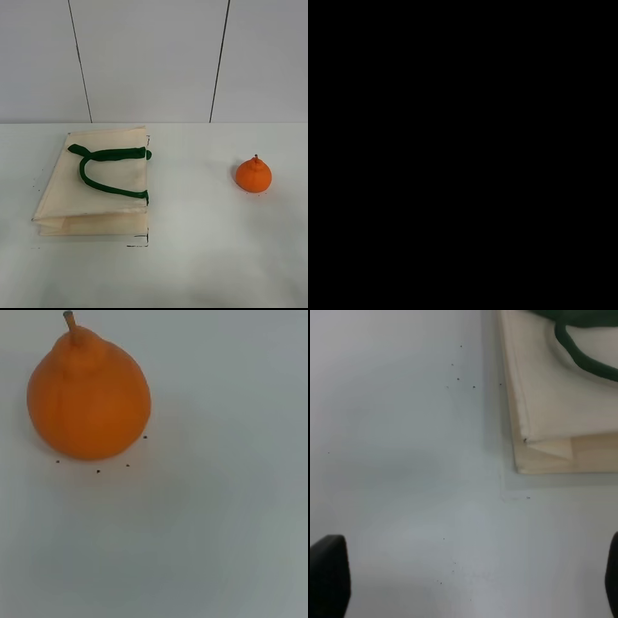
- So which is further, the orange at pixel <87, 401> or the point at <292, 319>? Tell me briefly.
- Looks like the point at <292, 319>.
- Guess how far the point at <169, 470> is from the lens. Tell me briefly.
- Roughly 20.1 inches.
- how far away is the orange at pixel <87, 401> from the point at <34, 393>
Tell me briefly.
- Estimated: 1.6 inches.
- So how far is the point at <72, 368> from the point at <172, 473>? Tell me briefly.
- Around 4.1 inches.
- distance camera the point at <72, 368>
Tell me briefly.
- I'd estimate 18.1 inches.
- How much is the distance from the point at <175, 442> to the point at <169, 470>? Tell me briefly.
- About 1.1 inches.
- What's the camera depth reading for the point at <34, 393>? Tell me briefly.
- About 18.8 inches from the camera.
